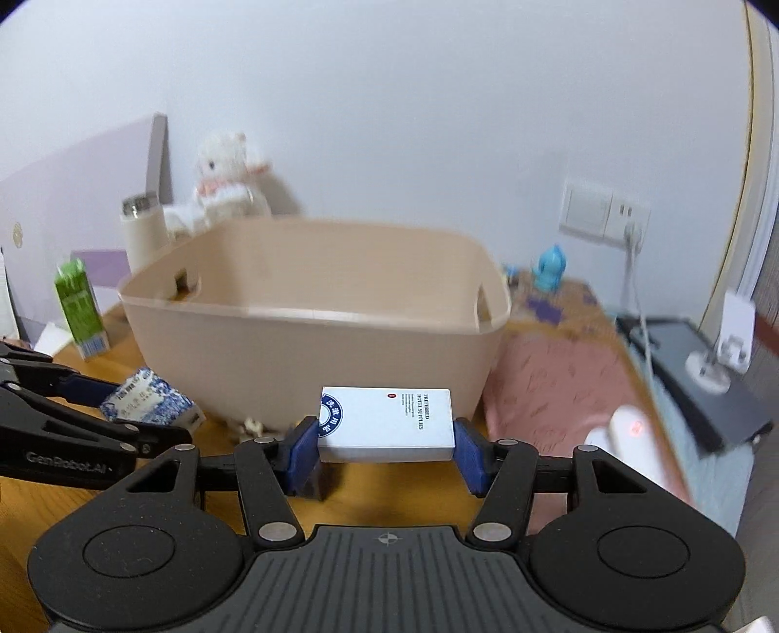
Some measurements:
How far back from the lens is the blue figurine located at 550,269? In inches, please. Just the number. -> 20.3
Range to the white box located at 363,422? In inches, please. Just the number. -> 5.3
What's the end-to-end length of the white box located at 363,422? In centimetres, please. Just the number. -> 5.0
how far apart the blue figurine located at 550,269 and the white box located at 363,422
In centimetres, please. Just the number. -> 48.2
